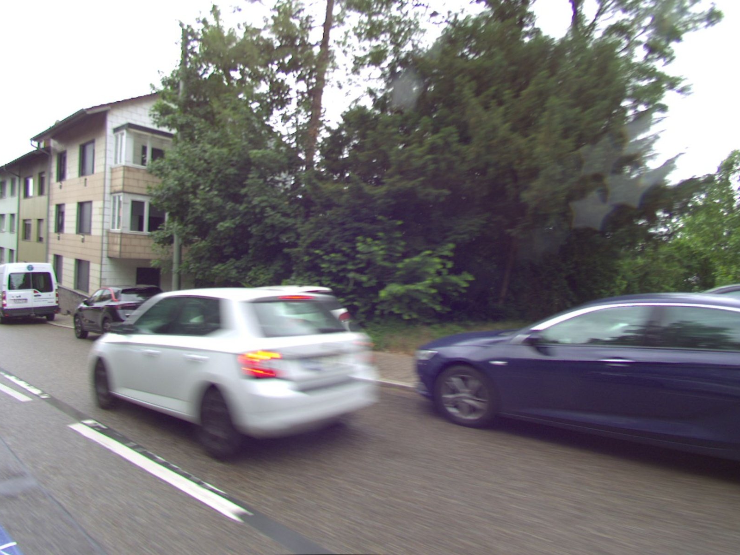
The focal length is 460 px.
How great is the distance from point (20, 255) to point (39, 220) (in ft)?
19.5

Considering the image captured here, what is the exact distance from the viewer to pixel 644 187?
35.2 feet

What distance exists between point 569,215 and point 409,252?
13.6 ft

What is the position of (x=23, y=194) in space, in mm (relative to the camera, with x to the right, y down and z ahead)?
(-23876, -5545, 30089)

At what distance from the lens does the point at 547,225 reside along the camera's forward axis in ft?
36.8

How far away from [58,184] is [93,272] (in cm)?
823

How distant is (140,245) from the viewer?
62.5ft

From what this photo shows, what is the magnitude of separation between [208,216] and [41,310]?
1063 cm

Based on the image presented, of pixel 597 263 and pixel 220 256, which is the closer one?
pixel 220 256

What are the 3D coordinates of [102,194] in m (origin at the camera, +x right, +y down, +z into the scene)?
(-11.56, -3.48, 19.12)

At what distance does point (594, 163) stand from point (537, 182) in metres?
1.45

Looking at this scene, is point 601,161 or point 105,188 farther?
point 105,188

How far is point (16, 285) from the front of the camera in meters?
17.8

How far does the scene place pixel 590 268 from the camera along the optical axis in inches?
771

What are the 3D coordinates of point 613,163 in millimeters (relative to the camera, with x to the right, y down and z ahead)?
(5432, -2495, 10774)

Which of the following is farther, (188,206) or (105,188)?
(105,188)

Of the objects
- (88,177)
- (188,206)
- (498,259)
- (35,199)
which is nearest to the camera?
(188,206)

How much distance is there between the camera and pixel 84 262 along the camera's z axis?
20.6 meters

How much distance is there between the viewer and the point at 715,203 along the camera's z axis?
11.1 meters

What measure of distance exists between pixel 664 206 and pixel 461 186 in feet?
14.6

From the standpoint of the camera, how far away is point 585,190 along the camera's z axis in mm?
11989

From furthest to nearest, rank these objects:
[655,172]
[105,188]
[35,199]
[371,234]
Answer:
1. [35,199]
2. [105,188]
3. [655,172]
4. [371,234]

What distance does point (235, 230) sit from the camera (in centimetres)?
1343
